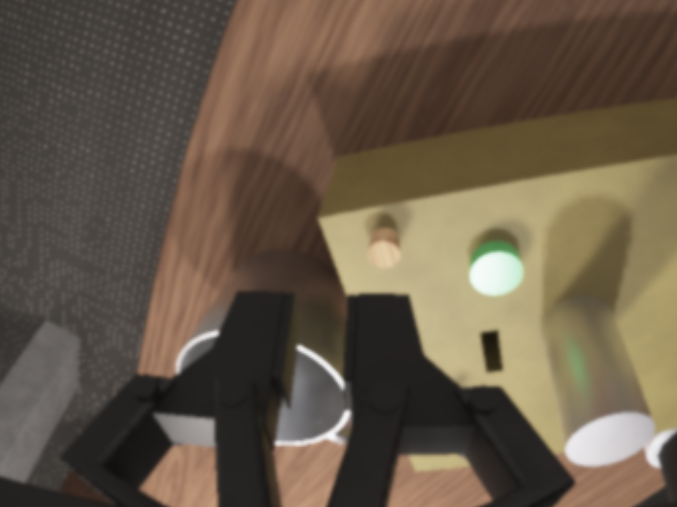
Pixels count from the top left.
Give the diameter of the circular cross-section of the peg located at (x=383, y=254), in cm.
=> 1.3 centimeters
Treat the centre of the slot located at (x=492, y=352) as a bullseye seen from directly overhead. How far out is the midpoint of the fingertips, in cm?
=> 13.0 centimeters
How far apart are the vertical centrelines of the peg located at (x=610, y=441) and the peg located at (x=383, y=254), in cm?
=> 10.3 centimeters
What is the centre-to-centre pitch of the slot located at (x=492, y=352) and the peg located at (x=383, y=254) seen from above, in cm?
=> 8.4 centimeters
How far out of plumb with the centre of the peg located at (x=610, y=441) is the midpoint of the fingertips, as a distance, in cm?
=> 13.8 centimeters
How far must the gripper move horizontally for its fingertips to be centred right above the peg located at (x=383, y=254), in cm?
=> 5.2 centimeters
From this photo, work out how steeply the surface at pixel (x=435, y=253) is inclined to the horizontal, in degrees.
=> 0°
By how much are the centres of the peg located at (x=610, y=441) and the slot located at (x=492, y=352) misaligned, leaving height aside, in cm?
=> 4.4 centimeters
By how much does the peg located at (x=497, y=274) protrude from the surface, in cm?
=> 0.8 centimeters
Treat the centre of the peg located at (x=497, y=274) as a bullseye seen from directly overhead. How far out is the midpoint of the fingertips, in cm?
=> 8.0 centimeters
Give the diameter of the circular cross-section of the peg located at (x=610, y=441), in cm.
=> 3.7 centimeters
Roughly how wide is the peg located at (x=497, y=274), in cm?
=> 2.2 centimeters
